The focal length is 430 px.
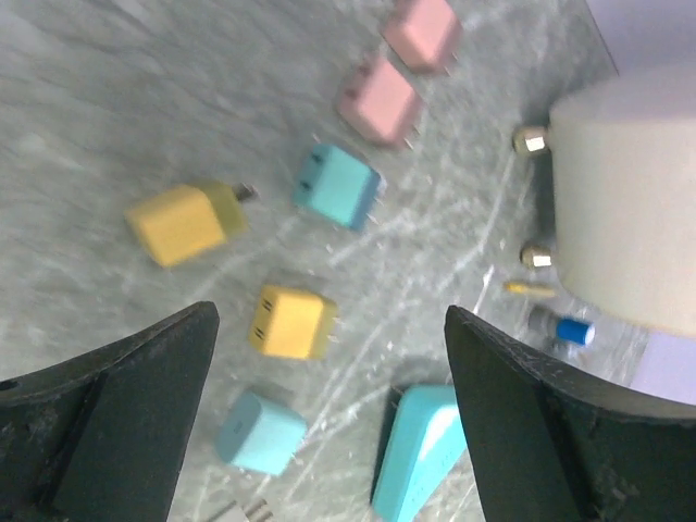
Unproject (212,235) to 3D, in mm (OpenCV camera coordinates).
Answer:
(-63, -13, 201)

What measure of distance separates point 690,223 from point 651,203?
26 mm

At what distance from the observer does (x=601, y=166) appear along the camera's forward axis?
0.321 meters

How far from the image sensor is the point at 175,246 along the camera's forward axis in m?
0.192

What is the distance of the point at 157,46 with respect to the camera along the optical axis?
0.205 metres

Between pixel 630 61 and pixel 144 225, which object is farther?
pixel 630 61

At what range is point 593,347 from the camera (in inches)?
25.27

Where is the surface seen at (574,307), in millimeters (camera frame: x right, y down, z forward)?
(305, 58, 567)

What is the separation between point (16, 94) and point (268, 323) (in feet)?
0.527

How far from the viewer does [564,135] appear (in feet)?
1.148

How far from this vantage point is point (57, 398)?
0.069 metres

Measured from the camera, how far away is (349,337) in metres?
0.327

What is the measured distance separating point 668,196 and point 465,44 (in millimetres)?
186

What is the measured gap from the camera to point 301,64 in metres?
0.254

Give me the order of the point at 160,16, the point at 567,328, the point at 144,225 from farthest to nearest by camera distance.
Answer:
the point at 567,328 > the point at 160,16 > the point at 144,225

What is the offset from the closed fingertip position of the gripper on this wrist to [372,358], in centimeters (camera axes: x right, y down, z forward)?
(1.9, 5.8, 19.8)

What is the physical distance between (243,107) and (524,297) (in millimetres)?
375

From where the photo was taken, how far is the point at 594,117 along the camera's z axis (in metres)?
0.318

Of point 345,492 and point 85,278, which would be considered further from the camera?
point 345,492

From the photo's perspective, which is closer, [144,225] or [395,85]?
[144,225]

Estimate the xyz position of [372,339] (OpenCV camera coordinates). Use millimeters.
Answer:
(20, 61, 343)

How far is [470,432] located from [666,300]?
29.3cm

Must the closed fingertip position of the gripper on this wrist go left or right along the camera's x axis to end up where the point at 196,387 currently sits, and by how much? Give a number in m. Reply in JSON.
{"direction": "left", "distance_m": 0.048}

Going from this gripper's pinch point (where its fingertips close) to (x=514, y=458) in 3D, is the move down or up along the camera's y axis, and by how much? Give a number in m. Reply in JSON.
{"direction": "down", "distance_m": 0.022}

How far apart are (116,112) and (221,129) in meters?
0.052

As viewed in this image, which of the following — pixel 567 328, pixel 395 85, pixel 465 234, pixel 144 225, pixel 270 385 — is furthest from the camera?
pixel 567 328

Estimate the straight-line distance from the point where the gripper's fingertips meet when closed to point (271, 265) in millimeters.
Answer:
133
